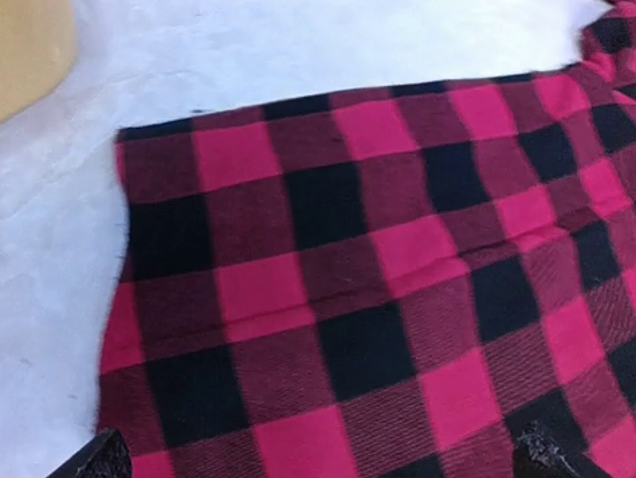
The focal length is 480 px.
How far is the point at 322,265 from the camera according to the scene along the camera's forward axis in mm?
227

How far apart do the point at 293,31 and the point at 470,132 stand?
12.7cm

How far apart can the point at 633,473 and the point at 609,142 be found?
0.222m

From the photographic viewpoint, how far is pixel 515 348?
0.752 feet

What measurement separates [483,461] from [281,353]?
0.113 m

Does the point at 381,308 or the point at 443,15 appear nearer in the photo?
the point at 381,308

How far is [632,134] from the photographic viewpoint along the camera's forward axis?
29.0 centimetres

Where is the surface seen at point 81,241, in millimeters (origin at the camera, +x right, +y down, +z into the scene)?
(-115, 2, 212)

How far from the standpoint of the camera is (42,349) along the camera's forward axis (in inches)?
7.52

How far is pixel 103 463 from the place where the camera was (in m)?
0.083

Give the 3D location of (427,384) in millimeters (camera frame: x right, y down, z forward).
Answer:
(52, 69, 215)

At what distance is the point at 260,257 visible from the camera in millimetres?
223

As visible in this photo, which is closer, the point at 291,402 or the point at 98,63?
the point at 291,402

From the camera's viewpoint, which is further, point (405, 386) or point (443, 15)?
point (443, 15)

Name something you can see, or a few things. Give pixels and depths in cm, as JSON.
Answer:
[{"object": "cloth", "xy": [421, 273], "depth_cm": 23.3}]

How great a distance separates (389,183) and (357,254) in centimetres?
4.5

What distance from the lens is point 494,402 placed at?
0.217 meters

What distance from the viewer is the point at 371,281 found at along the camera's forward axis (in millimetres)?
228
